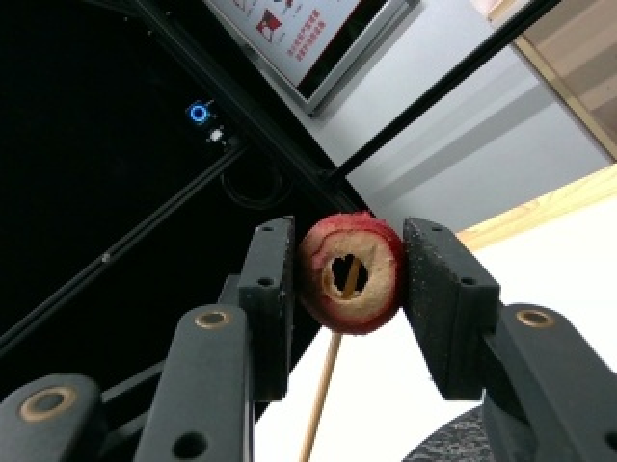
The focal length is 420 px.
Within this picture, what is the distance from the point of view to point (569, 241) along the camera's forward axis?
32.5 centimetres

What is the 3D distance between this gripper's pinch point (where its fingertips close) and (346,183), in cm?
150.3

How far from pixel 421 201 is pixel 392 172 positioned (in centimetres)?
16.9

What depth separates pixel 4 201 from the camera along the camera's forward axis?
117.7 cm

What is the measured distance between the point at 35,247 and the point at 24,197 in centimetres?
15.2

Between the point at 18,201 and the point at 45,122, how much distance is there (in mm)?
267

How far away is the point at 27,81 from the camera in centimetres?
129.1

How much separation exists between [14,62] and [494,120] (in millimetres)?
1545

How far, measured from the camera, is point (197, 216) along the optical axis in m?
1.437

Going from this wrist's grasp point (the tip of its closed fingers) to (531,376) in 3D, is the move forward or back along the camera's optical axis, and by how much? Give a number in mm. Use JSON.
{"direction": "back", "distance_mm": 57}

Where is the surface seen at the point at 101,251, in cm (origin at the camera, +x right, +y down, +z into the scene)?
(-61.8, 6.0, 125.7)

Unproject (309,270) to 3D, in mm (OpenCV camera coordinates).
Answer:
(0, 9, 95)

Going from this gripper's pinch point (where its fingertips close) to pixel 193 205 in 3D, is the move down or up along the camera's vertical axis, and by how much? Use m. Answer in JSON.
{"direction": "up", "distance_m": 0.096}

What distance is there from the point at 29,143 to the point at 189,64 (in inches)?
22.04

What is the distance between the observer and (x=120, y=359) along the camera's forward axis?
3.955 feet

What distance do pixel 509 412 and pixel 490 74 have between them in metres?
1.492

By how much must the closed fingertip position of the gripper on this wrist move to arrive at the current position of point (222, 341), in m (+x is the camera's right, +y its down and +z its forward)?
(-0.023, 0.010, -0.049)

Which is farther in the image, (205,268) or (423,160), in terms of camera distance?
(423,160)

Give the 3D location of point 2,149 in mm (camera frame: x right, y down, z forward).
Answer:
(-879, -236, 1210)

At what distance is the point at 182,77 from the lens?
1538 mm

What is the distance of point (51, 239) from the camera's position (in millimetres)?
1203

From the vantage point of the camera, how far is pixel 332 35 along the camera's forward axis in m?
1.520

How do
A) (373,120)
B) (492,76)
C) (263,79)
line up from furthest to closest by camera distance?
(373,120), (263,79), (492,76)

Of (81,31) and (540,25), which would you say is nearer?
(540,25)

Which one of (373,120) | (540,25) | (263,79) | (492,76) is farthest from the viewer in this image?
(373,120)

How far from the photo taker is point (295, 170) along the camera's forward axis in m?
1.526

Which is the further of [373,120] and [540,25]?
[373,120]
